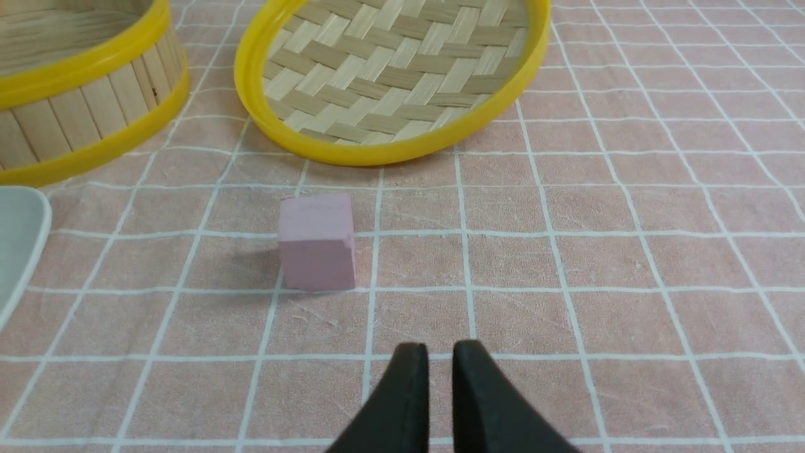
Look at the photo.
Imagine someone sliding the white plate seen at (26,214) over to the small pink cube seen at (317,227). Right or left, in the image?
right

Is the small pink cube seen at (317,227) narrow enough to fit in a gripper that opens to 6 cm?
yep

